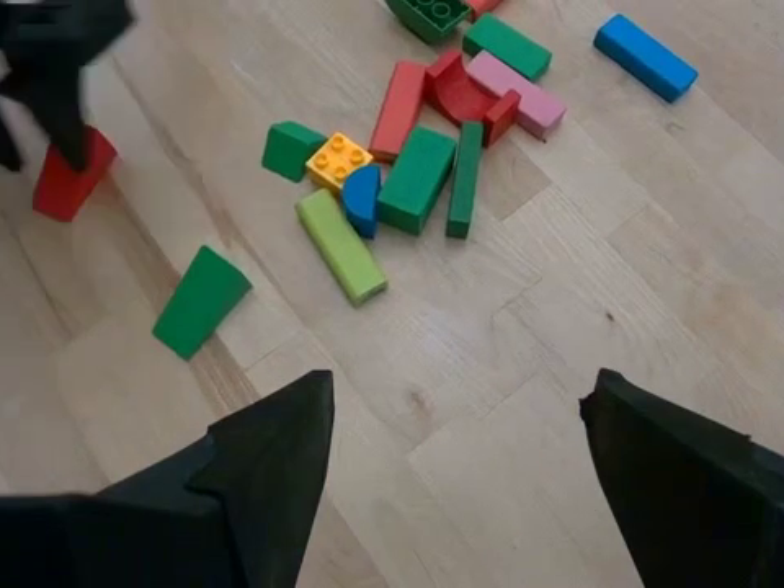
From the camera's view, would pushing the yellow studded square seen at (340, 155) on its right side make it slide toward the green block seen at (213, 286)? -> yes
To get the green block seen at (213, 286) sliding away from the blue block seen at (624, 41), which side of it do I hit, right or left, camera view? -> right
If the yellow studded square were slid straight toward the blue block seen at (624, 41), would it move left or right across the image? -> right
